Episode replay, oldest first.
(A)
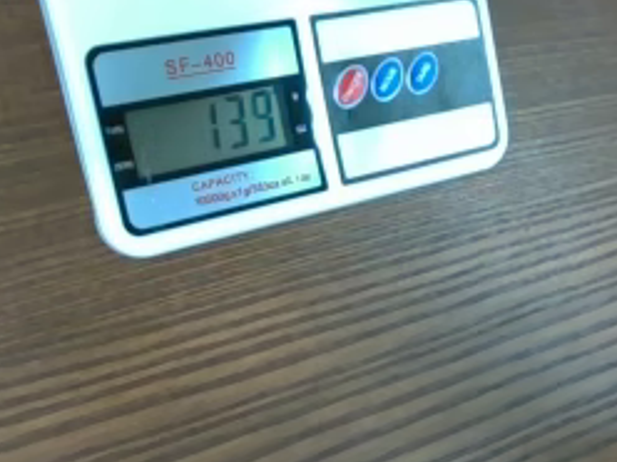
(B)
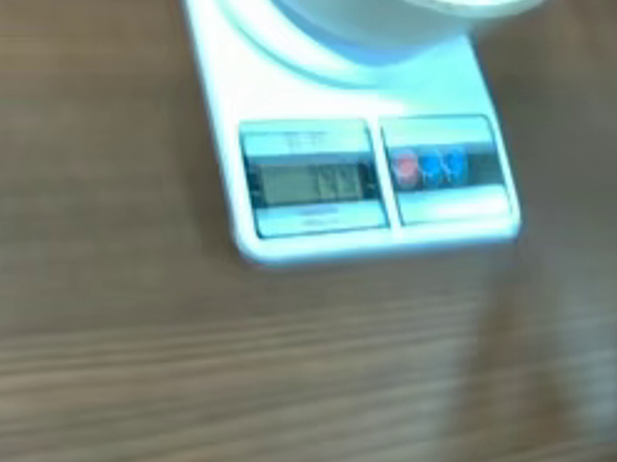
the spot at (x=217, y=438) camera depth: 12.7 inches.
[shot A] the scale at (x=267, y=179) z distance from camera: 10.0 inches.
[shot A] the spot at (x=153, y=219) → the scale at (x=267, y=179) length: 1.5 inches.
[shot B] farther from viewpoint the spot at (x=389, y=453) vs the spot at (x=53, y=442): The spot at (x=389, y=453).
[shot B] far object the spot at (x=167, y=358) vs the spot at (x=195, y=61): The spot at (x=195, y=61).
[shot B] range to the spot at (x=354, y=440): 13.5 inches.
